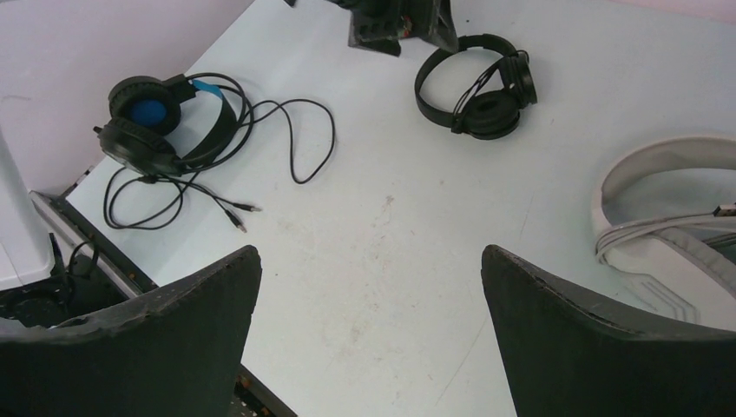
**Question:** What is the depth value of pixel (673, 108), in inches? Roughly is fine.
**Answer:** 18

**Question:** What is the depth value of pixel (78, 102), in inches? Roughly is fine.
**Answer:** 26

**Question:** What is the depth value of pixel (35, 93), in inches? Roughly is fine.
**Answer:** 24

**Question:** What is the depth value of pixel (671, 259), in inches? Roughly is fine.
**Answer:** 12

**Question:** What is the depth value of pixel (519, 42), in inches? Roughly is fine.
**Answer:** 22

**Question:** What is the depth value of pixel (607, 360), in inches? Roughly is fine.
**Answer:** 3

